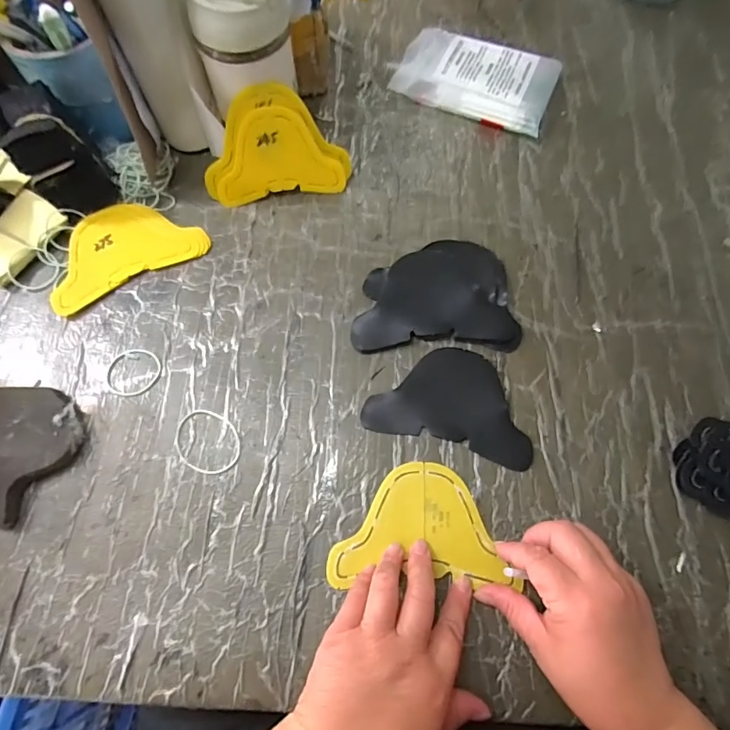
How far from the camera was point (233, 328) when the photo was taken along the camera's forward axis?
417 mm

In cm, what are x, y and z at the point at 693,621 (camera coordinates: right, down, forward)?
(23.4, 18.3, 32.3)

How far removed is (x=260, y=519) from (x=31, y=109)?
412 millimetres

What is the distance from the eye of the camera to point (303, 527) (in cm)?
35.1

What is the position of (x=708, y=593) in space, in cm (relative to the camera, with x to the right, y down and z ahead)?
(25.2, 16.7, 33.1)

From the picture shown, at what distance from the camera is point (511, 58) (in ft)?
1.661

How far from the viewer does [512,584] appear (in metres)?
0.332

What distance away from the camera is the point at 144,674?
31.4 cm

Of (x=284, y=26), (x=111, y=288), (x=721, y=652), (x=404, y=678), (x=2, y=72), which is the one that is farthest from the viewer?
(x=2, y=72)

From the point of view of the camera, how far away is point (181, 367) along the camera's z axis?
402mm

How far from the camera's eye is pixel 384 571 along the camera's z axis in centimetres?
30.1

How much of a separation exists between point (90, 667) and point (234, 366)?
0.787ft

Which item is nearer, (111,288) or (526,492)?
(526,492)

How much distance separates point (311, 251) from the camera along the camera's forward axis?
44.8cm

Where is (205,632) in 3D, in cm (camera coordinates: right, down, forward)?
(-11.4, 19.1, 32.4)

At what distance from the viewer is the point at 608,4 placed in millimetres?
563

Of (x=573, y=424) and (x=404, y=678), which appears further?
(x=573, y=424)

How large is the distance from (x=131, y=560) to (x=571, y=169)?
552mm

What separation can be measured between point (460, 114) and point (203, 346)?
0.378m

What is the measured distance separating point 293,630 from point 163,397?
0.706ft

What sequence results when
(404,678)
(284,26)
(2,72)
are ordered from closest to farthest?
(404,678) → (284,26) → (2,72)

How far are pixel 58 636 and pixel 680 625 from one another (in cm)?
44.3

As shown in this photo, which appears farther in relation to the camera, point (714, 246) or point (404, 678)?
point (714, 246)
